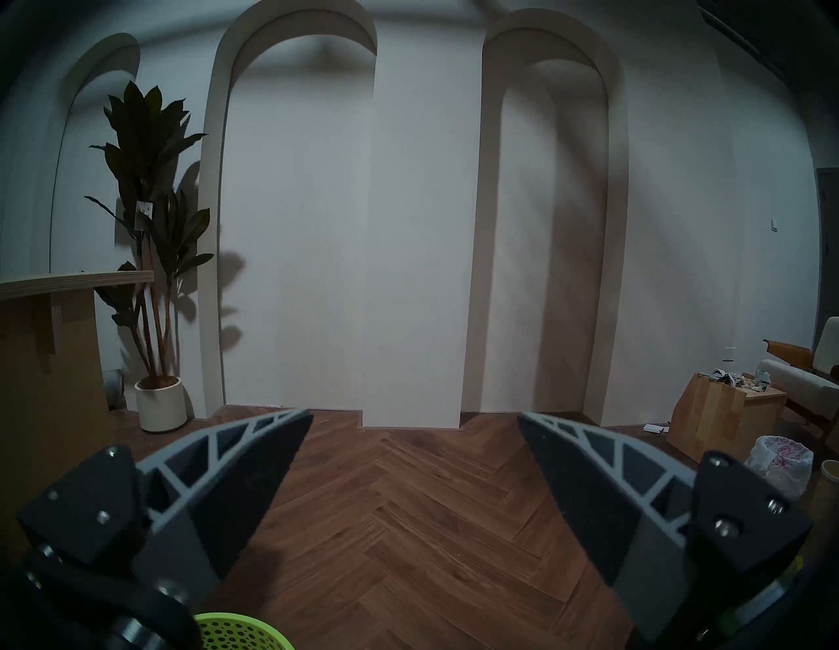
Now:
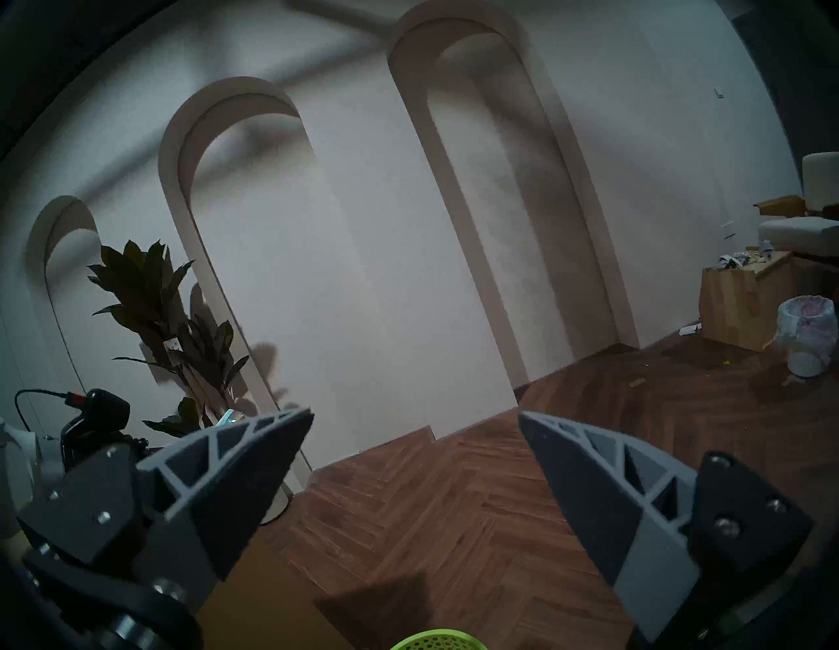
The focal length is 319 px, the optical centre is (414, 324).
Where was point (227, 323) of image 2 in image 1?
[207, 211]
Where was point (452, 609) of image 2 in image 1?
[293, 604]
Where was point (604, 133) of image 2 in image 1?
[655, 205]
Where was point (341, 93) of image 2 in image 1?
[427, 48]
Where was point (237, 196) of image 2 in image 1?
[280, 99]
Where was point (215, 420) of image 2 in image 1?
[151, 304]
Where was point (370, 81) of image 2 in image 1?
[460, 52]
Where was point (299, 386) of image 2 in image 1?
[250, 312]
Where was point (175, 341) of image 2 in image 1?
[148, 206]
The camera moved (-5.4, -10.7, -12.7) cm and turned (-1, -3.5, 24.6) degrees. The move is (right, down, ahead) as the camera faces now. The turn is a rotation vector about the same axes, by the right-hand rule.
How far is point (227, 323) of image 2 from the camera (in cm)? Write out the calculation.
Same point in image 1: (207, 211)
Lens distortion: too large to triangulate
Estimated depth ≈ 146.9 cm
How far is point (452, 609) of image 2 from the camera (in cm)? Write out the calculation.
Same point in image 1: (293, 604)
Lens distortion: too large to triangulate
Estimated depth ≈ 77.6 cm
